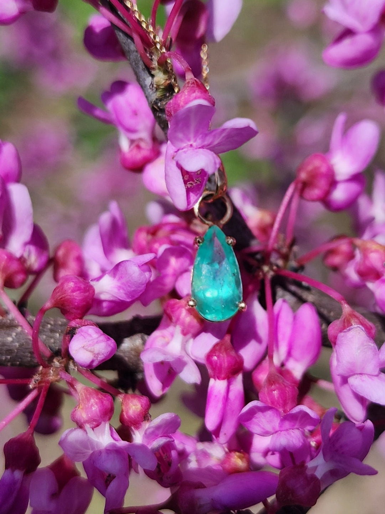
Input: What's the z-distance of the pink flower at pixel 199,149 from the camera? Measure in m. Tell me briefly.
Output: Somewhere near 0.066 meters.
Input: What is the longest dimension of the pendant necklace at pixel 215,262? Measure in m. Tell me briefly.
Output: Around 0.014 meters, longest side.
